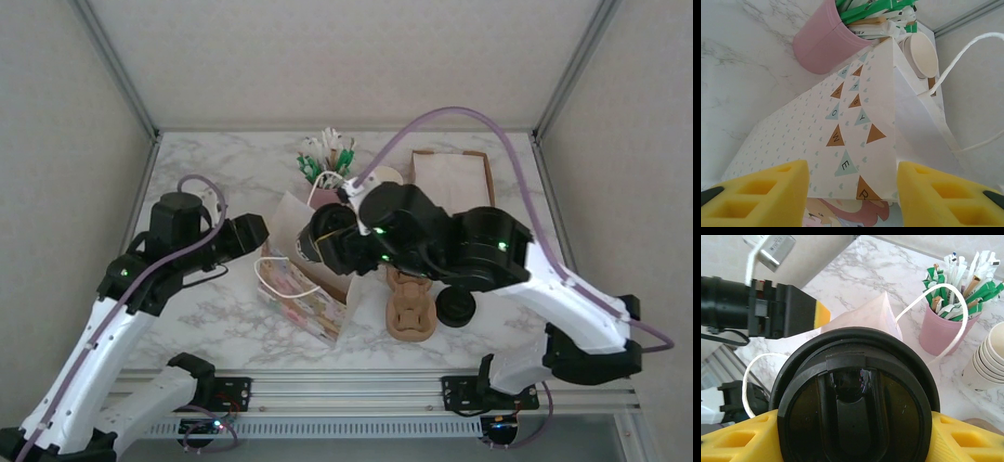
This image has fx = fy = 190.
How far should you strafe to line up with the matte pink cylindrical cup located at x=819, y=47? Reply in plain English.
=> Around 2.5 inches to the left.
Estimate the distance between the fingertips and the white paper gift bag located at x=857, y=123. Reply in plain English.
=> Around 1.6 inches, I'd say.
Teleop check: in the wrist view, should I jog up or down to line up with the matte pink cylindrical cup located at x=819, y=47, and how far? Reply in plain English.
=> 0.6 inches up in the wrist view.
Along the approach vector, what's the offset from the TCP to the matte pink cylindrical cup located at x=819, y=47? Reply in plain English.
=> Estimated 10.6 inches.
